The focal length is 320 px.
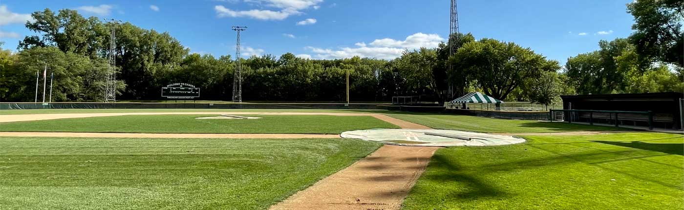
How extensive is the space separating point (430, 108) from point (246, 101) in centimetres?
4501

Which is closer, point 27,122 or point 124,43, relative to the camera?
point 27,122

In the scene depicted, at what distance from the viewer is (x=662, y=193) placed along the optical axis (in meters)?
4.59

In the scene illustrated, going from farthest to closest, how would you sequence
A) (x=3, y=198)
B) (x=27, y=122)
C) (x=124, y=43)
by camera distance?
1. (x=124, y=43)
2. (x=27, y=122)
3. (x=3, y=198)

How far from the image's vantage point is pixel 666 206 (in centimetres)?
402

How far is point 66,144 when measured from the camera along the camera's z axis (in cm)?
991

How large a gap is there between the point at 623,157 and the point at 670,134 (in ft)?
33.3

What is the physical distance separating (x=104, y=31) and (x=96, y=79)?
53.9 feet

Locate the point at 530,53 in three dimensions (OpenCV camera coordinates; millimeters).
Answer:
(24749, -6741, 42250)

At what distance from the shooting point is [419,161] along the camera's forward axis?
768 cm

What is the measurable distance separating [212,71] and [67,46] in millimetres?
28873

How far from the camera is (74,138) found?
11.8 meters

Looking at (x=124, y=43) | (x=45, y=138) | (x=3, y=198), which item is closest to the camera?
(x=3, y=198)

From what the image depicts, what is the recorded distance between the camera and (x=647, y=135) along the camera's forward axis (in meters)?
13.5

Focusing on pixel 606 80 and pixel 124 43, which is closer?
pixel 606 80

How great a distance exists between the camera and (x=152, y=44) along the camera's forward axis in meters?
79.0

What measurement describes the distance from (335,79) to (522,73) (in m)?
39.6

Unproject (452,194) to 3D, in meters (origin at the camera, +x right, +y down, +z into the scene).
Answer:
(1.62, 1.31, 4.73)

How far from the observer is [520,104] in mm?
50594

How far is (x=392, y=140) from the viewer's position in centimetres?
1166

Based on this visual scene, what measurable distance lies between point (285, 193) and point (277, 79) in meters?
69.9

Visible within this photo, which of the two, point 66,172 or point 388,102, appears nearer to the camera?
point 66,172

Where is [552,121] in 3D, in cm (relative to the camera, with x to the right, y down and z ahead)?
(1572, 124, 2397)
